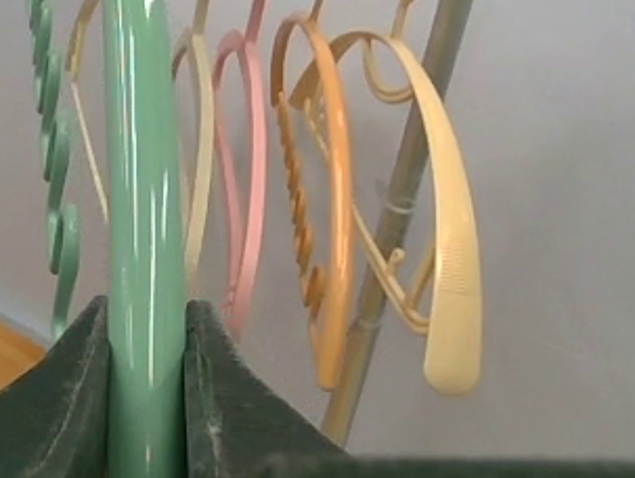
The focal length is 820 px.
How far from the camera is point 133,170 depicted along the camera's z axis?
0.125 meters

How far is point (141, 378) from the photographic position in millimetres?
112

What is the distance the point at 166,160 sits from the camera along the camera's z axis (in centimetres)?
12.8

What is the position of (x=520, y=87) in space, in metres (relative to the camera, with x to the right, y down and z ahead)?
(0.158, -0.121, 0.672)

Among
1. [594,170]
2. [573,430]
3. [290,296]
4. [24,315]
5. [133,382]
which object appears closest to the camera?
[133,382]

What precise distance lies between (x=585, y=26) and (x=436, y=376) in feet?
1.240

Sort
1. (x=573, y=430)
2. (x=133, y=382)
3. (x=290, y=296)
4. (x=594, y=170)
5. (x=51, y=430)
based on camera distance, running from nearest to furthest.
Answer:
(x=51, y=430) < (x=133, y=382) < (x=594, y=170) < (x=573, y=430) < (x=290, y=296)

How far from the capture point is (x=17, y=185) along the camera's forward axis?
0.911 metres

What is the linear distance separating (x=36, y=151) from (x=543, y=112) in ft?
1.763

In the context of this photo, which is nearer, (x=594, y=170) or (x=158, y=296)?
(x=158, y=296)

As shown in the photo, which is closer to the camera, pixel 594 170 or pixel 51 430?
pixel 51 430

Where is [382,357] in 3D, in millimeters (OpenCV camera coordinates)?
(58, 111, 789)

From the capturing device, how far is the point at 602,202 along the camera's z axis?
67.2 cm

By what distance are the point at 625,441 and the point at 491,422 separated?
0.107 meters

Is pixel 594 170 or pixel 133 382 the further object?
pixel 594 170

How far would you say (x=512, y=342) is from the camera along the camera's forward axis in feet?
2.404

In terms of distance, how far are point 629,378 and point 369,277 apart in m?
0.241

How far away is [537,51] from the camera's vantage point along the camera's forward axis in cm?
66.0

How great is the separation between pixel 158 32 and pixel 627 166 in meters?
0.579

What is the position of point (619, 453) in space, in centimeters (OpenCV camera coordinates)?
(24.5, 17.7, 72.3)

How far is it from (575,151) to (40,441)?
0.636m

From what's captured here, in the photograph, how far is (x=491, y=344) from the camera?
742mm

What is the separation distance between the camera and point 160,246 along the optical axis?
0.121m
